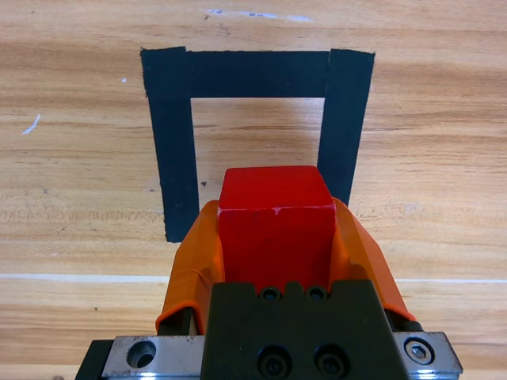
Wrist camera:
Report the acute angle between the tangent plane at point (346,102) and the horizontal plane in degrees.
0°
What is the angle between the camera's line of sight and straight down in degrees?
27°
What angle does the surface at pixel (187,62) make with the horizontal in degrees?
0°
